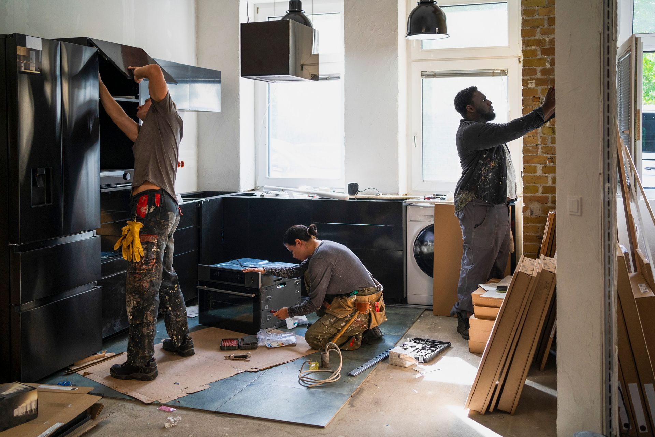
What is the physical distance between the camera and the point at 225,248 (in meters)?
5.36

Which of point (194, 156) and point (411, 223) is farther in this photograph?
point (194, 156)

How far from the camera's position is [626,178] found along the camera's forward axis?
3049mm

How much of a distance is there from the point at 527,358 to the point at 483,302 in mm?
772

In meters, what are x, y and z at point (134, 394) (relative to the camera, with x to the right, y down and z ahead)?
(-1.00, 0.91, 3.08)

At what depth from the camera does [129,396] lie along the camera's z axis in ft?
10.1

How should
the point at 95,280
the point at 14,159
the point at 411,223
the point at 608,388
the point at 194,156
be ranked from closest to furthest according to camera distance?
the point at 608,388 → the point at 14,159 → the point at 95,280 → the point at 411,223 → the point at 194,156

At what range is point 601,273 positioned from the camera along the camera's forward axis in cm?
223

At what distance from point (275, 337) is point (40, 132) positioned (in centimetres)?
188

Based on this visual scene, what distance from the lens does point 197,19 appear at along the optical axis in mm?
5723

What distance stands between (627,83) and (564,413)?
216cm

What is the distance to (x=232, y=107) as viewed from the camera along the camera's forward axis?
5648 mm

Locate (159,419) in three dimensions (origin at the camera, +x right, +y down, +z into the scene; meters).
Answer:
(-0.79, 0.95, 2.81)

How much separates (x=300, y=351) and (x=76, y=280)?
139cm

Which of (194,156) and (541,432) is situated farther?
(194,156)

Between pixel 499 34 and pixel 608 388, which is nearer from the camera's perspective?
pixel 608 388

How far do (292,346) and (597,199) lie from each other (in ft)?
7.30

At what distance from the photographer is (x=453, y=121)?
5309 millimetres

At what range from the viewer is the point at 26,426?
2543 mm

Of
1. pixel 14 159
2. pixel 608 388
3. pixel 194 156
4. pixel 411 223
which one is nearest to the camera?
pixel 608 388

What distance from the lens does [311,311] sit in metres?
3.75

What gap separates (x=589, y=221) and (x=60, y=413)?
2.38 m

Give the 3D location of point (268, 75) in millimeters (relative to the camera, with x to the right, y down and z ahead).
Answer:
(-411, -992, 4145)
